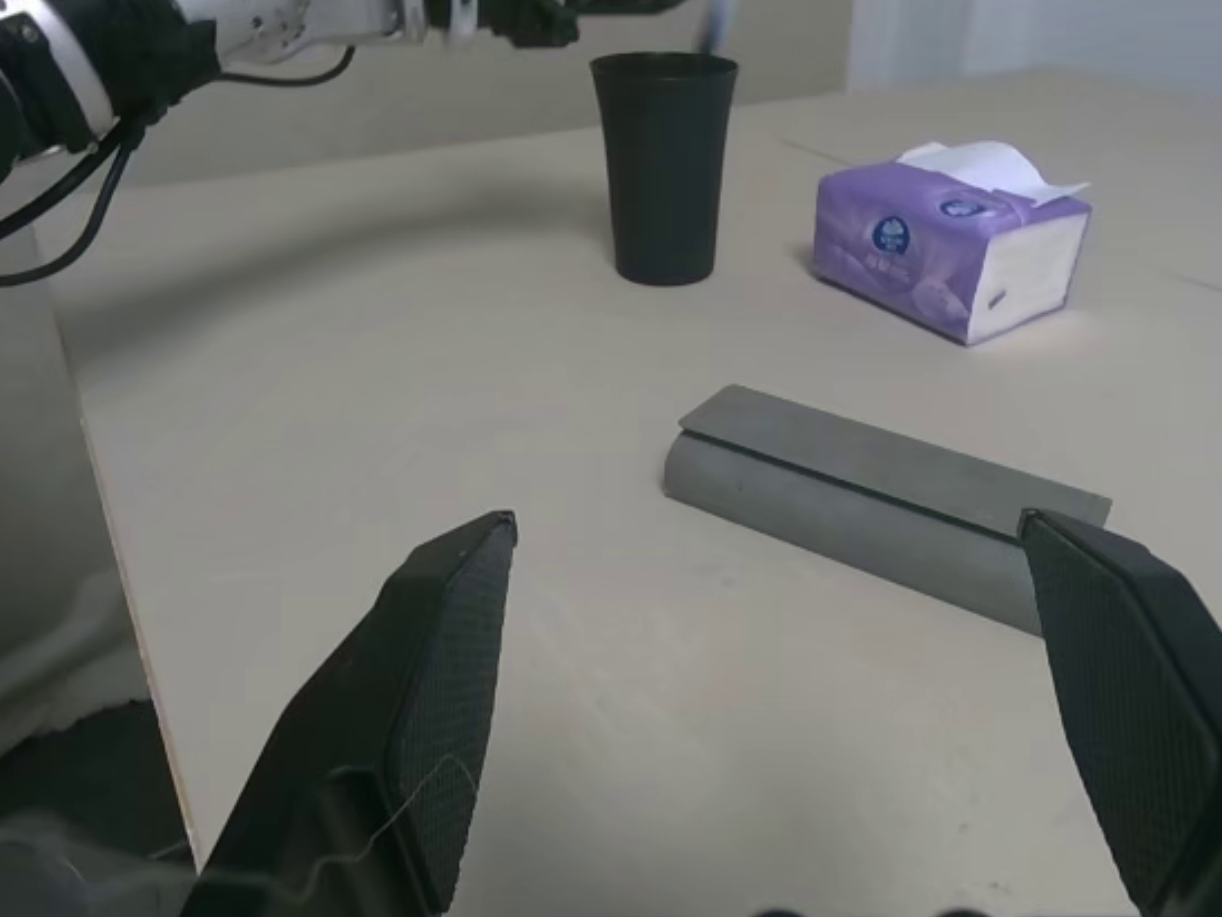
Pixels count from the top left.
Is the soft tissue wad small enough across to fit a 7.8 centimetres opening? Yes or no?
no
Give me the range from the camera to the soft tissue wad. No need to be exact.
45 centimetres
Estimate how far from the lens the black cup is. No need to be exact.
46 centimetres
